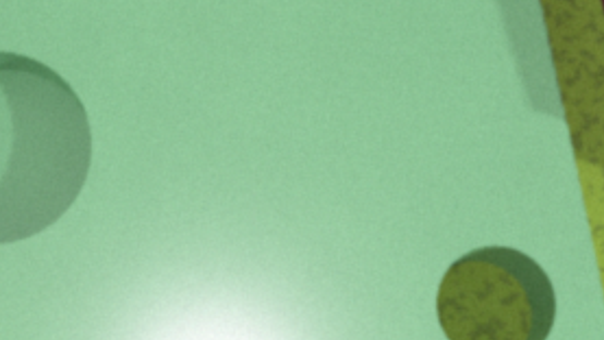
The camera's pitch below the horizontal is 78°.
